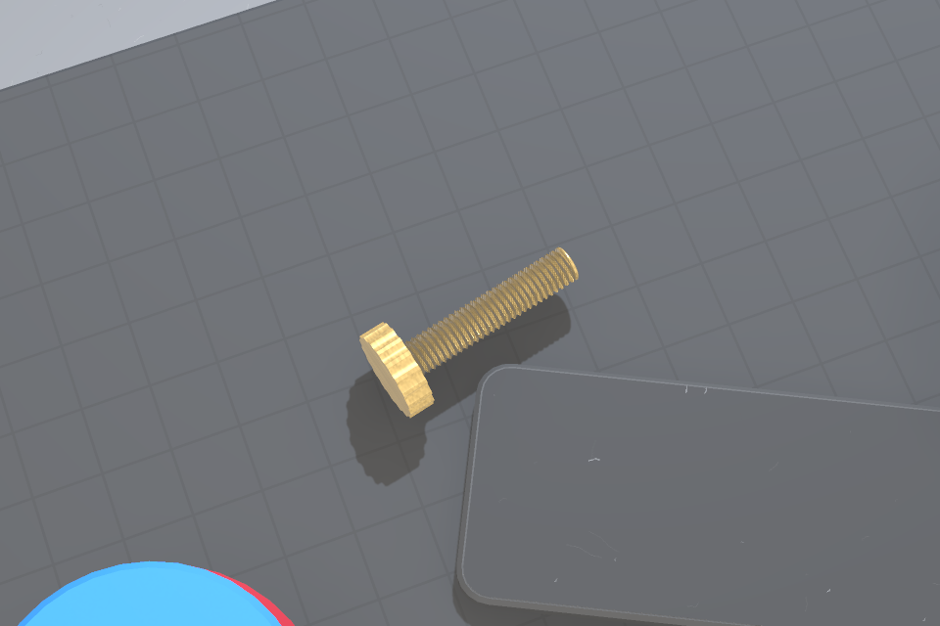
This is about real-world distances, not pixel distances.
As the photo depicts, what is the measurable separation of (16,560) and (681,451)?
200 millimetres

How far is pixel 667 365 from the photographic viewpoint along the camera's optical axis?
0.612 metres

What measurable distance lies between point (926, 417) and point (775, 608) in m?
0.076

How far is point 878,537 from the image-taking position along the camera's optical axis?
1.918 ft

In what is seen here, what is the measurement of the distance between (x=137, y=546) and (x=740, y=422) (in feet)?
0.603

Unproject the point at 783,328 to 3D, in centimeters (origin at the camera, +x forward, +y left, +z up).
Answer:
(61.6, -9.7, -0.5)

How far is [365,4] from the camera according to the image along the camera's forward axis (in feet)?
2.147

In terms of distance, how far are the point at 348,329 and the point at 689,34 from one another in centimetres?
15.0

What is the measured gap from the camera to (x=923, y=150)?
63.7cm

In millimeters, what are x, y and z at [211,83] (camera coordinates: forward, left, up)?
(644, 84, 74)

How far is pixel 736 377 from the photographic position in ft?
2.002

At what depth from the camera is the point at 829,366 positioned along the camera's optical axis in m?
0.612

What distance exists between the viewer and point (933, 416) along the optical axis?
59.8 cm

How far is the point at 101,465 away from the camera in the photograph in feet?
1.969

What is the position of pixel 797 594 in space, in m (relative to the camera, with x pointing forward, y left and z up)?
(0.579, -0.095, -0.082)

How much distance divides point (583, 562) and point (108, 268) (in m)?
0.175

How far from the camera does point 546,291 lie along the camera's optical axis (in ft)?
1.977

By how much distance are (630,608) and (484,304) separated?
0.328 feet
